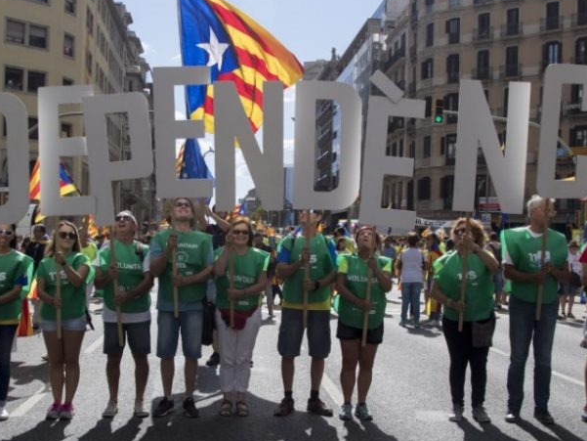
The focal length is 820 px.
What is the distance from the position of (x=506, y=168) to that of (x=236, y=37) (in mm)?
3992

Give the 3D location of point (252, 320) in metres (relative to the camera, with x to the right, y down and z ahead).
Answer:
(-0.38, 0.92, 7.54)

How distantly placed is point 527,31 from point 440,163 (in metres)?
11.5

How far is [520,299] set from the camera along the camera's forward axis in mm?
7629

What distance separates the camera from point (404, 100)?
7215 millimetres

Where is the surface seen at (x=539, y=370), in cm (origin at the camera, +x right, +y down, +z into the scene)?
(229, 139, 769)

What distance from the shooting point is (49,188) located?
7.38 meters

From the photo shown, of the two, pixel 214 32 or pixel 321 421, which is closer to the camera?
pixel 321 421

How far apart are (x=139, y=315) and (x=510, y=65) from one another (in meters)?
59.6

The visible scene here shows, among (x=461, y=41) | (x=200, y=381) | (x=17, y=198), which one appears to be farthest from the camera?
(x=461, y=41)

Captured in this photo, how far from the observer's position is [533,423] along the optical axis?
7465mm

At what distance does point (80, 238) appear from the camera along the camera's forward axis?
920cm

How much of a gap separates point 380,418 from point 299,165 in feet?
8.06

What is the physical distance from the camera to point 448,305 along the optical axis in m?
7.63

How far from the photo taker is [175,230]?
737cm

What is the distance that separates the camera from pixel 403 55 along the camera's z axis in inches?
2898

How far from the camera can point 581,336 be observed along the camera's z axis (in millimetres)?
15635

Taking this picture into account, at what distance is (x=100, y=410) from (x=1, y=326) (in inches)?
49.8

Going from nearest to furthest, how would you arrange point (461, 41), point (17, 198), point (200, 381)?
point (17, 198), point (200, 381), point (461, 41)

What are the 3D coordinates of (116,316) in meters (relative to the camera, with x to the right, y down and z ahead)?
(-1.62, 0.88, 7.47)

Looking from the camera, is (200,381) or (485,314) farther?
(200,381)

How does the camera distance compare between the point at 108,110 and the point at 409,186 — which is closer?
the point at 108,110

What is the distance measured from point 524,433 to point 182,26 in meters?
5.94
